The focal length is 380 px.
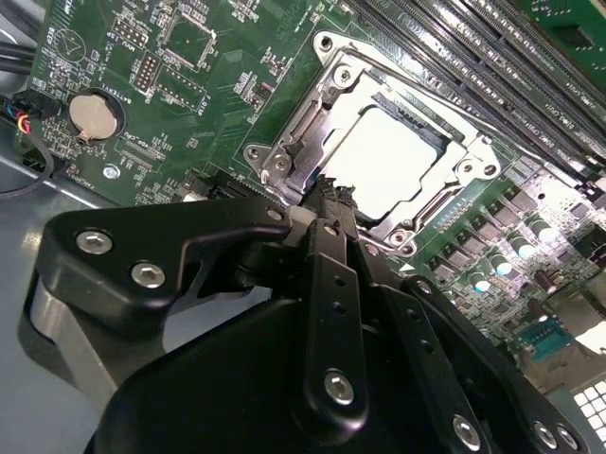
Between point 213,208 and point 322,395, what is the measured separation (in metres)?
0.06

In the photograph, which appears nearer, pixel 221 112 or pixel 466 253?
pixel 221 112

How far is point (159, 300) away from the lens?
67 millimetres

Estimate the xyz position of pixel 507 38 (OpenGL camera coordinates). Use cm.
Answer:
(7.8, 7.1, -14.2)

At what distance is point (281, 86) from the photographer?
0.16 meters

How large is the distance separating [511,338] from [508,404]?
0.576 feet

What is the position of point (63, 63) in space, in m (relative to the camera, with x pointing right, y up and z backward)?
(-0.098, 0.067, -0.154)

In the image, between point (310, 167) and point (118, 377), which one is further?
point (310, 167)

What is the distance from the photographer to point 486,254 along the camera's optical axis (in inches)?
7.84

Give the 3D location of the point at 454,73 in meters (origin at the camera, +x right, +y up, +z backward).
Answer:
(0.061, 0.061, -0.149)

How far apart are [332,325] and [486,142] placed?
12.5 cm

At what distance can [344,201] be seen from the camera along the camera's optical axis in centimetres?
15.1

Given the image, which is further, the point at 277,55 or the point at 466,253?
the point at 466,253

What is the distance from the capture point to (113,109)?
0.521ft

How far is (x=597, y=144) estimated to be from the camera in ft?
0.53

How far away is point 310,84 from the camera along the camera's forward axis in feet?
0.51

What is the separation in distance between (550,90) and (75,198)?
0.22m

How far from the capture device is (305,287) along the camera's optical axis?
3.57 inches

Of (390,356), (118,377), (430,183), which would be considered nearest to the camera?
(118,377)

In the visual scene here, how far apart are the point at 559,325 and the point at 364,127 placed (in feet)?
0.57

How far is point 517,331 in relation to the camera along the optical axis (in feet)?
0.75

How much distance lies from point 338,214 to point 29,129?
0.419 ft

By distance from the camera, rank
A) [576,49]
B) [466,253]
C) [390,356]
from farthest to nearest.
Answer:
[466,253], [576,49], [390,356]
